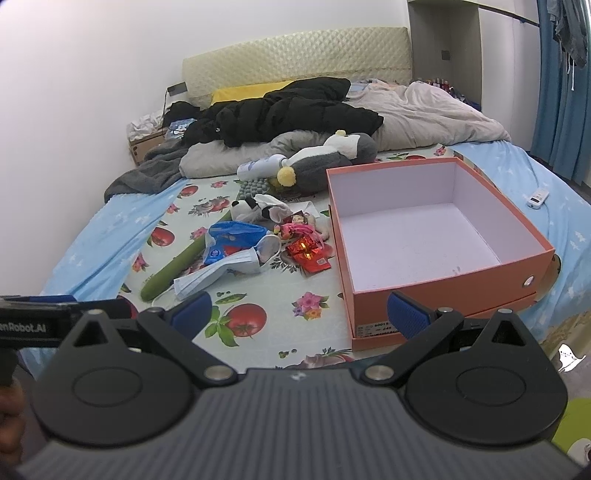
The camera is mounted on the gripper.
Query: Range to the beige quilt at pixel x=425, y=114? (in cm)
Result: 96 cm.
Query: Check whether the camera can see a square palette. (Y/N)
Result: N.
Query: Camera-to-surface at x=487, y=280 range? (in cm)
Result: 27 cm.
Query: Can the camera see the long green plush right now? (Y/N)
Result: Y.
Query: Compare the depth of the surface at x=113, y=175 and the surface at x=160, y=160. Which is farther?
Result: The surface at x=113, y=175.
